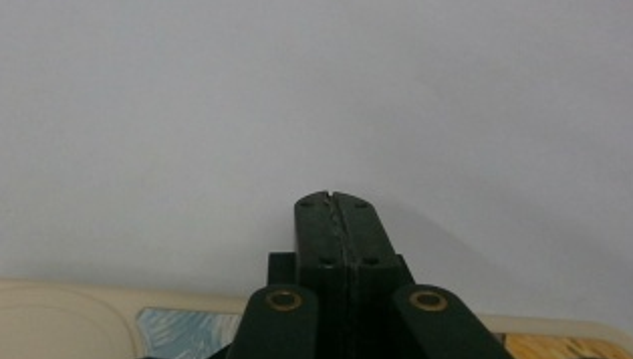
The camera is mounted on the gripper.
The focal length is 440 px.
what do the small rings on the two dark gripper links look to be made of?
They look like brass or a similar yellowish metal.
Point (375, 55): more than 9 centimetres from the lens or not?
Yes
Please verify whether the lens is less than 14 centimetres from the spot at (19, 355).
Yes
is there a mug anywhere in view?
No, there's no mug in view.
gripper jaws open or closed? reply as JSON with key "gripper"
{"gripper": "closed"}
